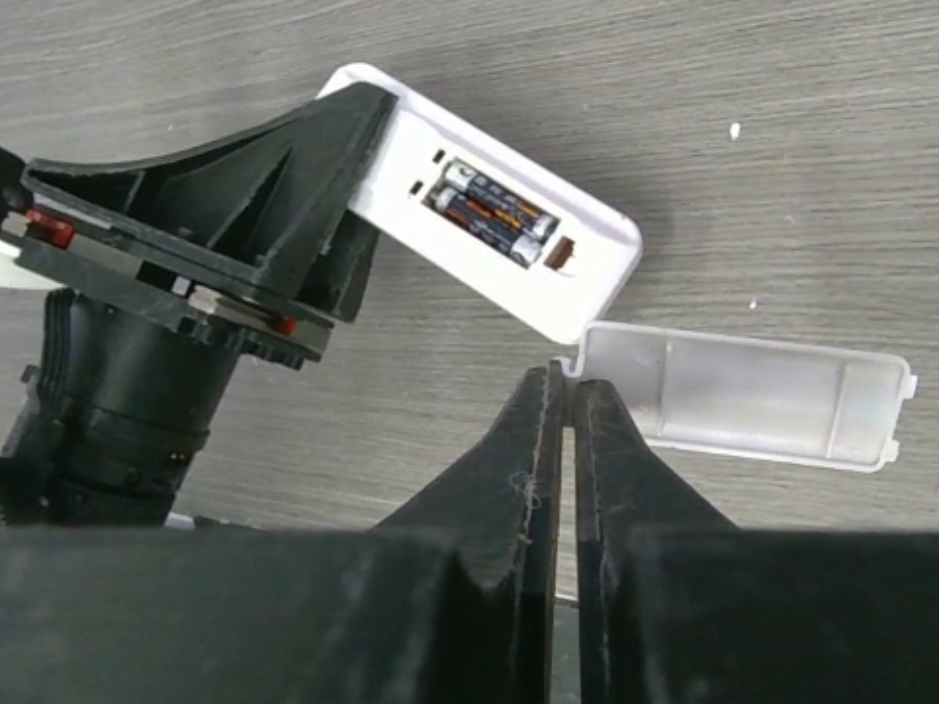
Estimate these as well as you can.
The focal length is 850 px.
Tell me the width of the white plastic lid at (750, 397) in the real world. (Unit: meters) Reply in plain English.
About 0.020 metres across.
wondering how long the white plastic lid at (750, 397) is
(Unit: meters) Reply in plain English.
Best guess, 0.055 metres.
What's the range from the camera to the white plastic lid at (750, 397)? (Unit: meters) Reply in plain English.
Estimated at 0.145 metres.
